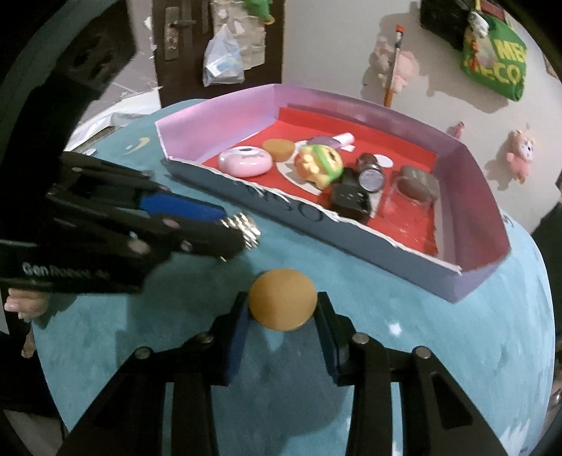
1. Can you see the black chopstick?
no
